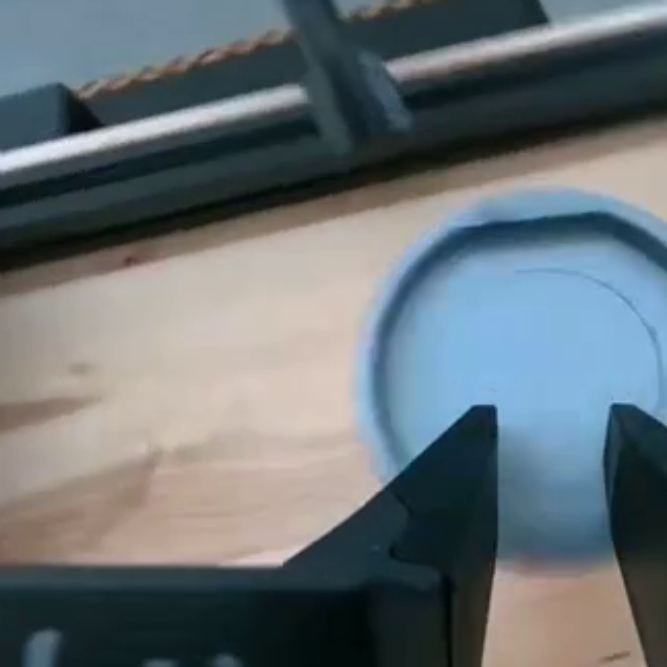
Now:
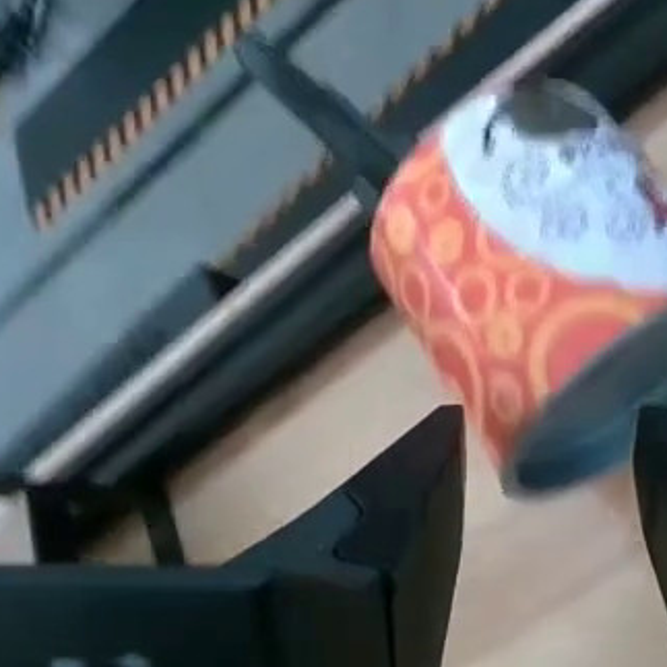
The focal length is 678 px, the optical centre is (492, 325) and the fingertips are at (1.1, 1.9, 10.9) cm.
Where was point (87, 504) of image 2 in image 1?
out of view
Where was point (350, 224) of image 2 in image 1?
[281, 112]
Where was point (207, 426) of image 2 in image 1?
[28, 243]
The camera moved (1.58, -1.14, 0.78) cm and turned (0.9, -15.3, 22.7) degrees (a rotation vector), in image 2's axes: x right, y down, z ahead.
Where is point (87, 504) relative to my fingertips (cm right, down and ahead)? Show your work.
Match in image 1: out of view, so can't triangulate
Depth ≈ 20.5 cm
Right of the camera ≈ -12.4 cm
Down from the camera ≈ 5.5 cm
Offset = (right, down, depth) − fingertips = (-12.4, 5.5, 20.5) − (1.1, 1.9, 10.9) = (-13.5, 3.6, 9.6) cm
Is that point where the fingertips would close? no
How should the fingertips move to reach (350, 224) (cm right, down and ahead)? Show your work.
Match in image 1: (281, 112)
Lens distortion: small
Corrected for the turn = (281, 112) rotated by (-0.9, 15.3, -22.7) degrees = (406, 193)
Disparity in x = 406 − 350 = 56 px
Pixels from centre = 406 − 492 = -86 px
Depth = (focal length × move right − pixels from centre × move ahead) / disparity = (678 × 1.58 − (-86) × 0.78) / 56 = (1071.24 − (-67.08)) / 56 = 1138.32 / 56 = 20.3 cm
Right of the camera = (x − centre x) × depth / focal length = (350 − 492) × 20.3 / 678 = -4.3 cm
Down from the camera = (y − centre y) × depth / focal length = (224 − 325) × 20.3 / 678 = -3.0 cm
Offset = (right, down, depth) − fingertips = (-4.3, -3.0, 20.3) − (1.1, 1.9, 10.9) = (-5.4, -4.9, 9.4) cm
Is that point where the fingertips would close? no
